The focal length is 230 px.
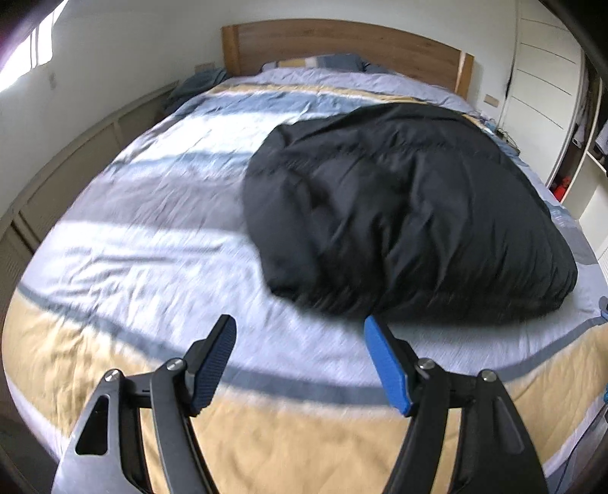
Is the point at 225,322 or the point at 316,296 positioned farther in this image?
the point at 316,296

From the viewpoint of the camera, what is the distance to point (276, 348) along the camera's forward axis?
0.210 metres

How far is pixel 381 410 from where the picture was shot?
169 mm

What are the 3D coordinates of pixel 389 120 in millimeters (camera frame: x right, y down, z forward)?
(116, -177, 253)

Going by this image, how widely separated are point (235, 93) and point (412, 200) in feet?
3.685

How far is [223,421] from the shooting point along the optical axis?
159 millimetres

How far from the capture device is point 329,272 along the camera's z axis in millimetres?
183

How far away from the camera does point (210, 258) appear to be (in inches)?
10.92

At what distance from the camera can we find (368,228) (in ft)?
0.570

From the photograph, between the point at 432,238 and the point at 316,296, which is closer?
the point at 432,238

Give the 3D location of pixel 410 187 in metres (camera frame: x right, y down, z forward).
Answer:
(0.100, -0.062, 0.190)

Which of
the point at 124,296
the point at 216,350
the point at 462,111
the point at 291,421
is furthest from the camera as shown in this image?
the point at 462,111

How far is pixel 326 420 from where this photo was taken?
0.165 m

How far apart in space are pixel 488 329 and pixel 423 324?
100mm

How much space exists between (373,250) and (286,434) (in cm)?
17.1

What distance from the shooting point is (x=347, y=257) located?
6.98 inches

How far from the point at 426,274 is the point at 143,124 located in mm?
1715

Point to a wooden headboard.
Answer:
(341,42)
